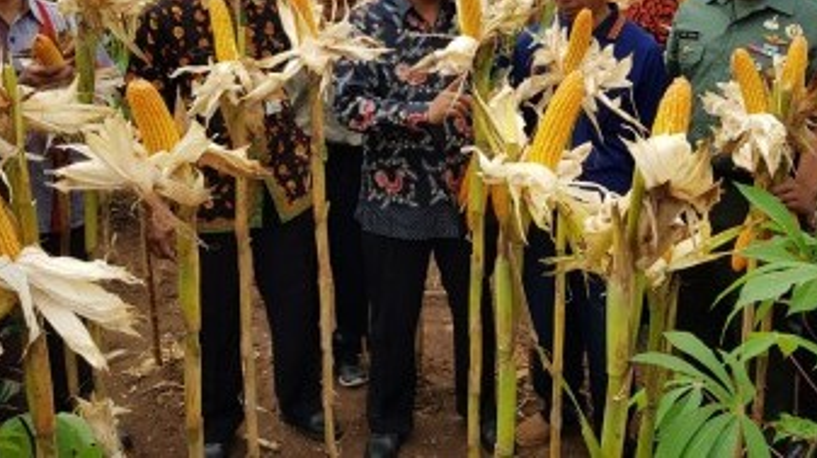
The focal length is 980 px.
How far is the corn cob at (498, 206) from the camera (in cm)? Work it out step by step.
Edges: (496, 184), (505, 223)
True size ≈ 8.2 cm
Size in pixels = √((505 − 496)² + (223 − 184)²) = 40 px
Depth = focal length × true size ÷ size in pixels = 980 × 8.2 ÷ 40 = 200.9 cm
